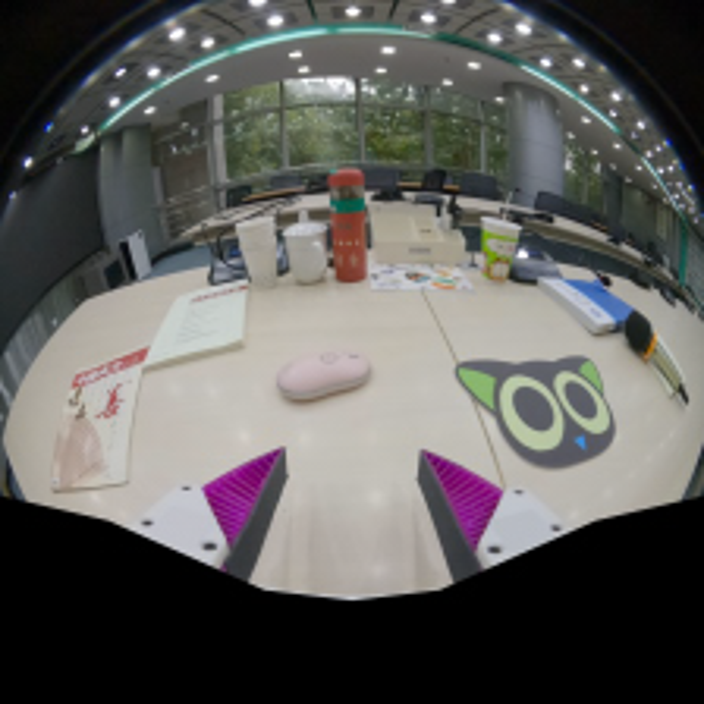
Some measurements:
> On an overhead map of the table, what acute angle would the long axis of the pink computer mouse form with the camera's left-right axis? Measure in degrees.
13 deg
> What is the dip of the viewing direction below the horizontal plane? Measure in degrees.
38 deg
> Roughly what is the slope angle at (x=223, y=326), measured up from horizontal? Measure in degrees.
1 deg
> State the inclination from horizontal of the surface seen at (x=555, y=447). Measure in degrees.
1 deg
